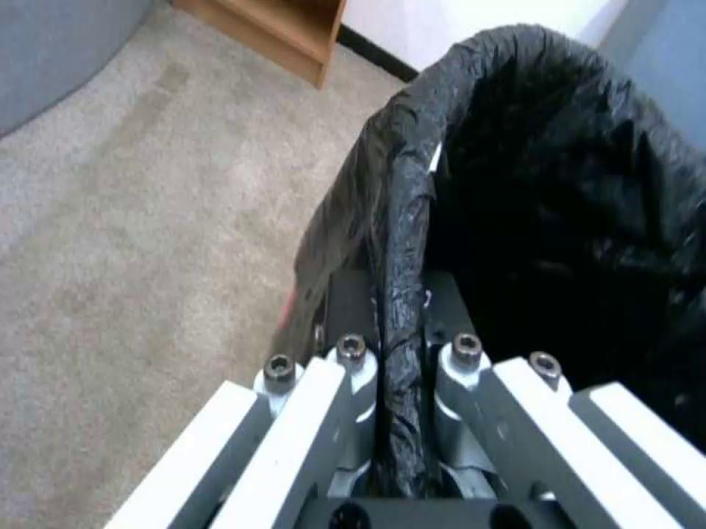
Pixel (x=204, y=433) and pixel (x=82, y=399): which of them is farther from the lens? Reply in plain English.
Farther: pixel (x=82, y=399)
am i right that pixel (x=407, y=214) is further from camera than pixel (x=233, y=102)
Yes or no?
no
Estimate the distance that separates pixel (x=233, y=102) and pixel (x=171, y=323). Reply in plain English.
Straight line: 0.44 meters.
